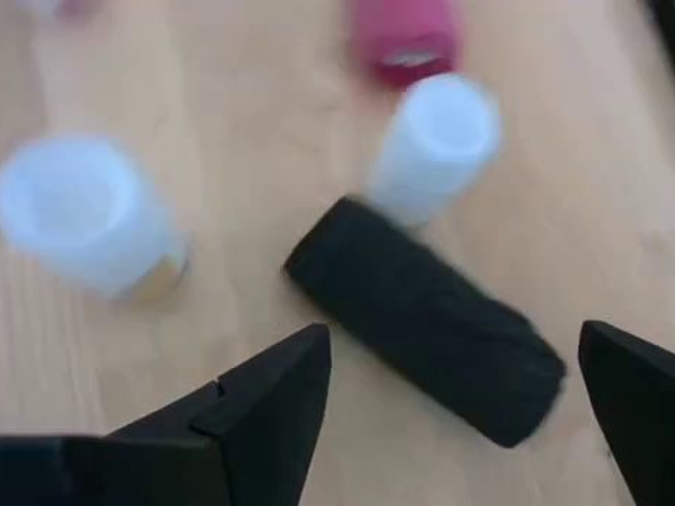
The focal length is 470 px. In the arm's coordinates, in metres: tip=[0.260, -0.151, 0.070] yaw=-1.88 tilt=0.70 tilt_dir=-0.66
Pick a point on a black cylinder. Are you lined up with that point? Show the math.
Black cylinder: at (428, 329)
Spot straight below the gripper: (394, 361)
Gap right in the image: about 0.010 m
Gap up in the image: about 0.011 m
Image right, in the arm's axes = (cos(yaw), sin(yaw)) = (cos(-1.88), sin(-1.88)) = (-0.304, -0.953)
Image up, in the arm's axes = (-sin(yaw), cos(yaw)) = (0.953, -0.304)
Move = gap right * image right + gap up * image up = 0.010 * (-0.304, -0.953) + 0.011 * (0.953, -0.304) = (0.007, -0.013) m
Target = tip + move = (0.260, -0.151) + (0.007, -0.013) = (0.267, -0.164) m
Distance to move = sqrt(0.007^2 + (-0.013)^2) = 0.015 m
Lined up (within 0.02 m)? 0.015 < 0.02, so yes
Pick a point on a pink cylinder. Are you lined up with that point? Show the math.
Pink cylinder: at (407, 35)
Spot straight below the gripper: (394, 361)
Gap right in the image: about -0.002 m
Gap up in the image: about 0.117 m
Image right, in the arm's axes = (cos(yaw), sin(yaw)) = (cos(-1.88), sin(-1.88)) = (-0.304, -0.953)
Image up, in the arm's axes = (-sin(yaw), cos(yaw)) = (0.953, -0.304)
Move = gap right * image right + gap up * image up = -0.002 * (-0.304, -0.953) + 0.117 * (0.953, -0.304) = (0.112, -0.034) m
Target = tip + move = (0.260, -0.151) + (0.112, -0.034) = (0.372, -0.185) m
Distance to move = sqrt(0.112^2 + (-0.034)^2) = 0.117 m
Lined up (within 0.02 m)? 0.117 >= 0.02, so no
